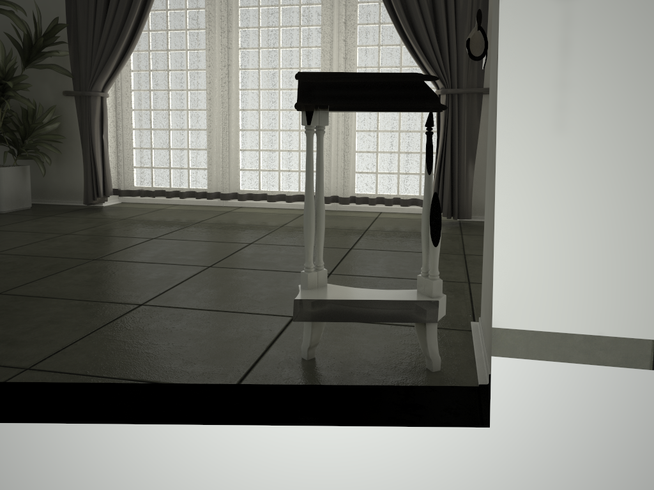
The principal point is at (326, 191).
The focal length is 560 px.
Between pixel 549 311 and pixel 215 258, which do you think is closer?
pixel 549 311

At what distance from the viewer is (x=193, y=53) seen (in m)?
4.50

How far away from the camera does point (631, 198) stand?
5.74 ft

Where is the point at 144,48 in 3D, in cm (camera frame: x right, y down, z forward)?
(-148, -117, 457)

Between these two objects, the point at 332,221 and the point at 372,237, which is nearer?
the point at 372,237

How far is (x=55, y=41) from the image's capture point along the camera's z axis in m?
4.77

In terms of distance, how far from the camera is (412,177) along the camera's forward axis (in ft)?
13.8

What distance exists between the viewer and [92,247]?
10.2 feet

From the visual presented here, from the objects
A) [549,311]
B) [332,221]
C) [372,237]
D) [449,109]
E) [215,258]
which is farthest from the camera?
[332,221]

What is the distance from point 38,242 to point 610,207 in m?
2.94

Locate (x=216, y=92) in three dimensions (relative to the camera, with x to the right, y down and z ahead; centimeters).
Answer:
(-88, -79, 448)

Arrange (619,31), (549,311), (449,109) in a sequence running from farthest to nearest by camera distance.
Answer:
(449,109)
(549,311)
(619,31)

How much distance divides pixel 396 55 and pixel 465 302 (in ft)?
7.88

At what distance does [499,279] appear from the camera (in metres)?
1.86

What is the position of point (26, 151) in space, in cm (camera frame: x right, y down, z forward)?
(-238, -32, 446)

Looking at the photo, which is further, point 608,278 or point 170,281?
point 170,281

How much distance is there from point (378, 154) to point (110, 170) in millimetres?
2172

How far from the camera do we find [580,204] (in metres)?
1.78

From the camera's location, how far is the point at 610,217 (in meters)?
1.77

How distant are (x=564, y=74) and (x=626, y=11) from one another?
0.82ft

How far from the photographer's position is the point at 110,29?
171 inches

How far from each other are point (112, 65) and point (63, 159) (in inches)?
41.7

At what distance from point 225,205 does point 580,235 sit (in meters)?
3.50
